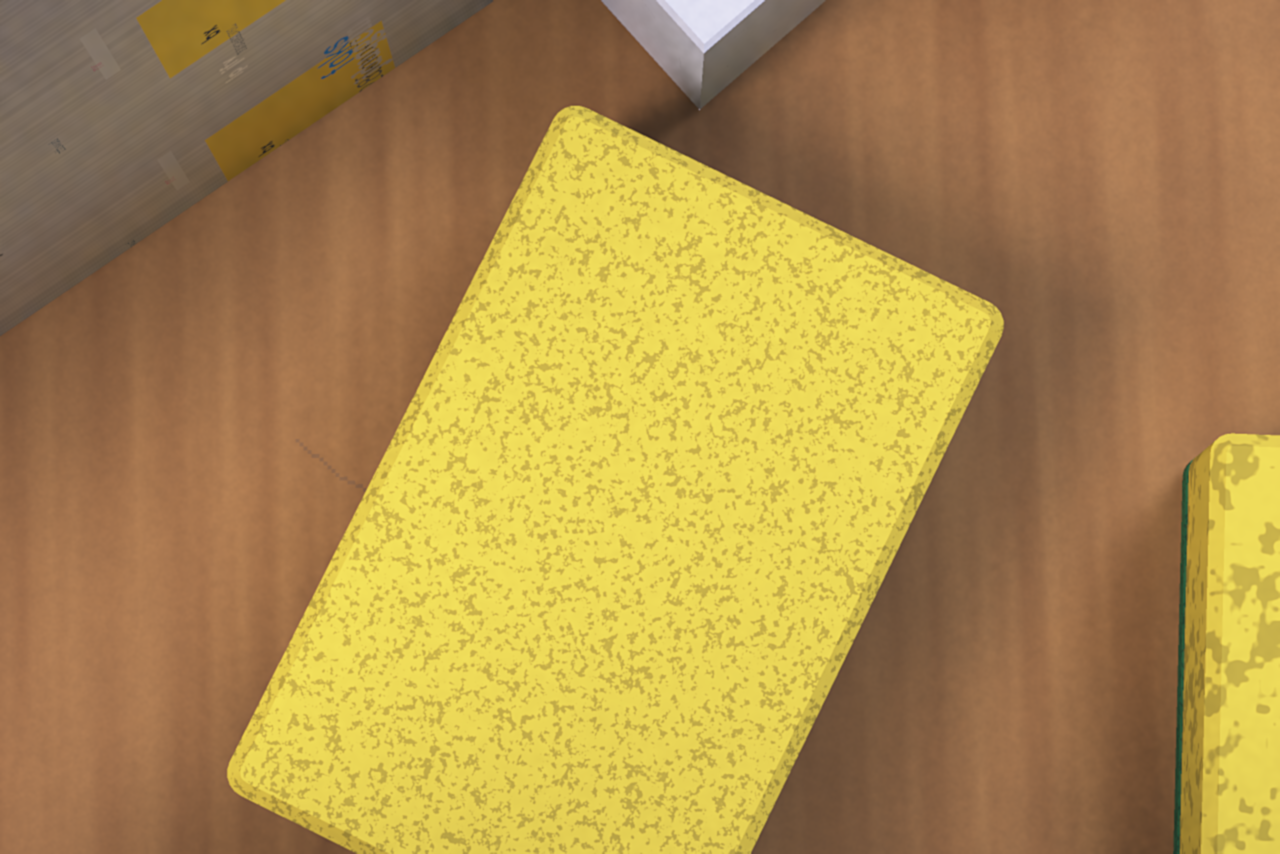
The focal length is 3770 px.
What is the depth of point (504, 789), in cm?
52.4
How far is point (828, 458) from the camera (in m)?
0.530
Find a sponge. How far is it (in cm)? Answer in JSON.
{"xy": [618, 522], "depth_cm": 52.9}
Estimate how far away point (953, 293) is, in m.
0.534
